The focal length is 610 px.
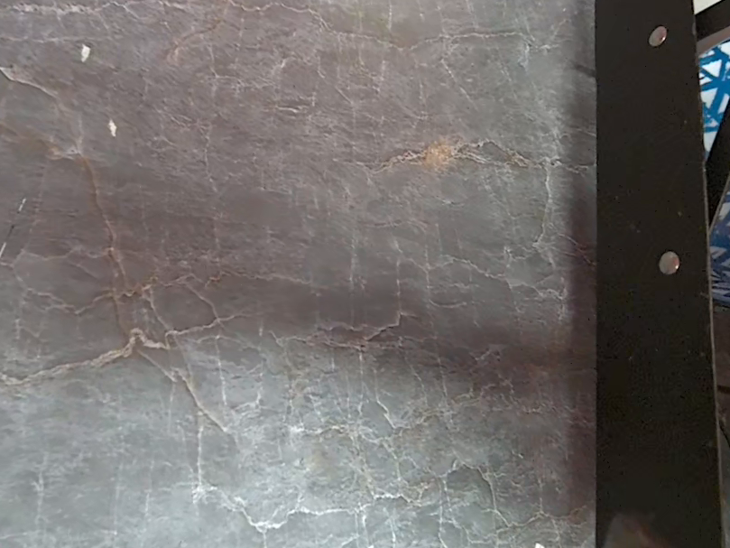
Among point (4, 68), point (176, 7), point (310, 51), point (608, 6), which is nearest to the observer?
point (4, 68)

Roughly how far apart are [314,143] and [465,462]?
136 millimetres

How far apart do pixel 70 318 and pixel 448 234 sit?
0.16 meters

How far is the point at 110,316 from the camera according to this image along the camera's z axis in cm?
20.6

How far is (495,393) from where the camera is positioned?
10.77 inches

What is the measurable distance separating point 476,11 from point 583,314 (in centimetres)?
14.7

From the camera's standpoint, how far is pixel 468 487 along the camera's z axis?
26.1cm

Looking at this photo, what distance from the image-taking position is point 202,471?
21.4 centimetres

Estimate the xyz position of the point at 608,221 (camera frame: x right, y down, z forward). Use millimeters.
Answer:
(103, -23, 274)

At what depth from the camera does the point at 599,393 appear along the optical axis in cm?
26.3

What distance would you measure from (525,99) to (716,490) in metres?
0.17

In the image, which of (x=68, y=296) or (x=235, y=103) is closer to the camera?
(x=68, y=296)

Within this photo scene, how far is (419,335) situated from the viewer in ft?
0.86

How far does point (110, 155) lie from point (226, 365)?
0.274 feet

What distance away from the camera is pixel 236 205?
23.2cm

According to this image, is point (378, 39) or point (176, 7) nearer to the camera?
point (176, 7)

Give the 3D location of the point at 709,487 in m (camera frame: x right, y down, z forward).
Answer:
(0.109, 0.062, 0.218)

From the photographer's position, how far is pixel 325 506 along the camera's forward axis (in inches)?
9.13

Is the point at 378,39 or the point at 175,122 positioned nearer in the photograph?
the point at 175,122

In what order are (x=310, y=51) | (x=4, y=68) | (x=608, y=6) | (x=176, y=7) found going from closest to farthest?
(x=4, y=68), (x=176, y=7), (x=310, y=51), (x=608, y=6)

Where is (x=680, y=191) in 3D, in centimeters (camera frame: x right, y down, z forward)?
(11.8, -3.1, 24.5)

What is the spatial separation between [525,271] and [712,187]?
8.1 cm

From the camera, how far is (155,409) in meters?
0.21
